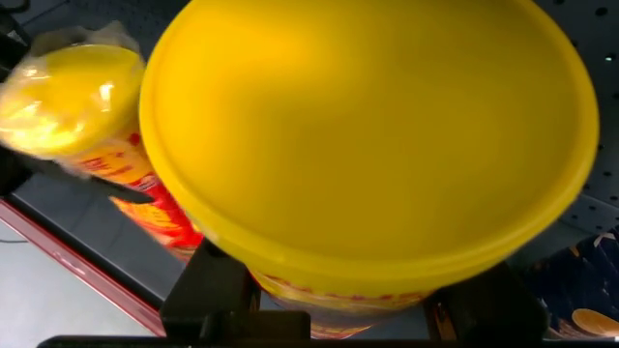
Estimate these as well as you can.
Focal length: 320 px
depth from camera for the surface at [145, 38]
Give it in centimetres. It's about 49.6 cm away.
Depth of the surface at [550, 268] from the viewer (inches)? 10.4 in or so.
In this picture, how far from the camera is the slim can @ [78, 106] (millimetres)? Depth: 126 mm.
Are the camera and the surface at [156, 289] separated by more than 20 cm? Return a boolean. true
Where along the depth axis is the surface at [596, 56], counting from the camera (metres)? The camera is 0.251 m from the surface at [596, 56].
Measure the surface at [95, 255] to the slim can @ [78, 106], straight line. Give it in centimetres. Around 24.7 cm.
